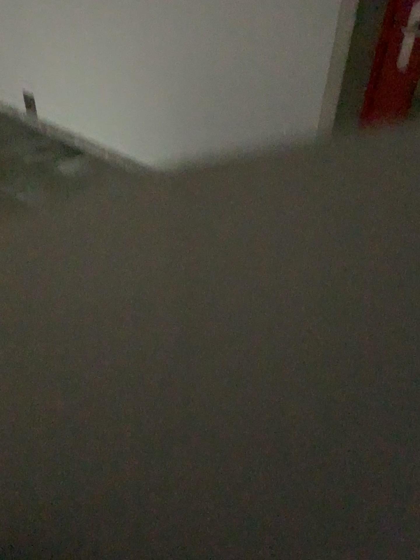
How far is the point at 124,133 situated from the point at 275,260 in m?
1.30

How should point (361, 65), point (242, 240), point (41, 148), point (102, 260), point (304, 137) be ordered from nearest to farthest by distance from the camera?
1. point (361, 65)
2. point (304, 137)
3. point (102, 260)
4. point (242, 240)
5. point (41, 148)

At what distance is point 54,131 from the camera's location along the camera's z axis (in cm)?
324

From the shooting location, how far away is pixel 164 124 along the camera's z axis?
257cm

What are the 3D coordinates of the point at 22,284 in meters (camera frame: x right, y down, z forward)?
(-0.83, 0.05, 2.05)

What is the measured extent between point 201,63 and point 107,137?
99 centimetres

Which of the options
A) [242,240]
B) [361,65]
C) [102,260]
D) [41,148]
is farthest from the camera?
[41,148]

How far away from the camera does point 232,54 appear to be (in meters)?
2.06

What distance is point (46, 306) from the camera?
1.96 metres

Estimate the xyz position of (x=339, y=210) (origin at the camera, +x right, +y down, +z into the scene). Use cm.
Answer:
(63, -31, 223)

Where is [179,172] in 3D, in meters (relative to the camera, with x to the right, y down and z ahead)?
(-0.17, -0.58, 2.67)

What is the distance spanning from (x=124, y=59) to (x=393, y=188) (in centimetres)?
157

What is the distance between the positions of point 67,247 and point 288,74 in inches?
50.5

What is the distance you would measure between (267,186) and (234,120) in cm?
35

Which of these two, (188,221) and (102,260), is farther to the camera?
(188,221)

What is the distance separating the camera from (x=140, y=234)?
2.36 meters

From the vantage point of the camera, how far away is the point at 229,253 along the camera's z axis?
227 cm

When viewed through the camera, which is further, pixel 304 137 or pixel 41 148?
pixel 41 148

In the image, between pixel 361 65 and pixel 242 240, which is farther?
pixel 242 240

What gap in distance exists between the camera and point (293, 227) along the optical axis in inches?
91.0

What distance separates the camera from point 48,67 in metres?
3.00

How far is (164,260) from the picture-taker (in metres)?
2.21

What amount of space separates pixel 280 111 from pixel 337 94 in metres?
0.25
